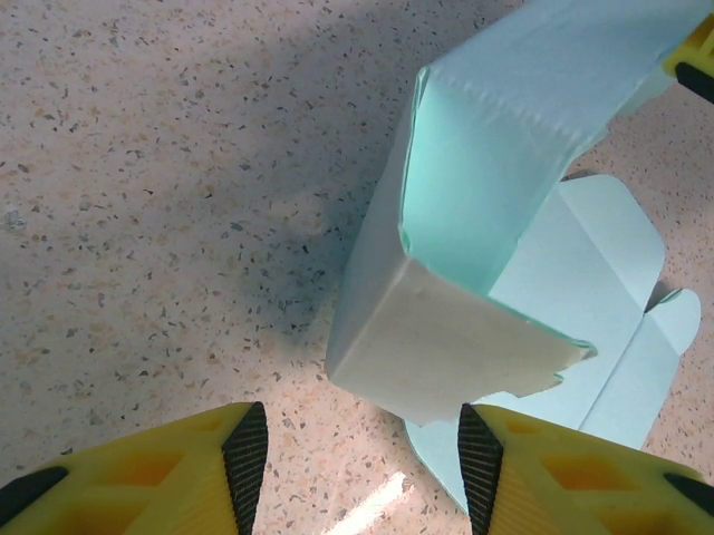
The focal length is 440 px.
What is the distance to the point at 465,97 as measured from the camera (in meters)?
0.09

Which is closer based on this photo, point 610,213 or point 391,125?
point 391,125

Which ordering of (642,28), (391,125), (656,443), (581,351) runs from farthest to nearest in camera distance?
(656,443)
(391,125)
(642,28)
(581,351)

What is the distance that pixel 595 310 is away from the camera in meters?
0.25

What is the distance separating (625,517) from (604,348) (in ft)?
0.71

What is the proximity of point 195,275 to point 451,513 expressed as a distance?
5.73 inches

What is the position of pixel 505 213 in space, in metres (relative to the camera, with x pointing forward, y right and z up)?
(0.095, 0.033, 0.012)

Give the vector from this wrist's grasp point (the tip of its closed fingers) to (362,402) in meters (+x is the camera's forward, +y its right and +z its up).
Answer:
(0.086, 0.001, -0.022)

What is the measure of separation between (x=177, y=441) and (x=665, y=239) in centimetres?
33.0

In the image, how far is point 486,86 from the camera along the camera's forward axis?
0.09 m

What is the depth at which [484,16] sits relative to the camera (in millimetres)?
264

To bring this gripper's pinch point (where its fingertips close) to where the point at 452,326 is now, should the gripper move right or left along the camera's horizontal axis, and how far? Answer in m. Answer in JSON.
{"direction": "right", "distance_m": 0.019}

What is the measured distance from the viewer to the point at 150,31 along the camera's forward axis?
0.574ft

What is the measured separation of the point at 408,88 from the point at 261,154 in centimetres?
9.1

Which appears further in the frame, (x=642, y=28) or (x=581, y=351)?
(x=642, y=28)

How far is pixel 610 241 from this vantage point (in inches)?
10.54

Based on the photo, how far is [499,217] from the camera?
0.314ft

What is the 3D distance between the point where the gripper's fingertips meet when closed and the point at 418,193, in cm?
5.3

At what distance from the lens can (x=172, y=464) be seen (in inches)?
2.74

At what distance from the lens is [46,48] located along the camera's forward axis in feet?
0.52

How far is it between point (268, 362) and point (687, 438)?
259mm

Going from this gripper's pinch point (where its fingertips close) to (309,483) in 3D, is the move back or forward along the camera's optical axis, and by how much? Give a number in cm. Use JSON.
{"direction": "forward", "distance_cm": 7.1}

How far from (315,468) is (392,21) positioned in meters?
0.22

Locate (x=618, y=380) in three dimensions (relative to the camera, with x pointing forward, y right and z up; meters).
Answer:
(0.245, 0.149, -0.065)

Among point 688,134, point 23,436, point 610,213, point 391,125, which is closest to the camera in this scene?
point 23,436

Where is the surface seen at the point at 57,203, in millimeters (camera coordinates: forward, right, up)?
(149, -104, 22)
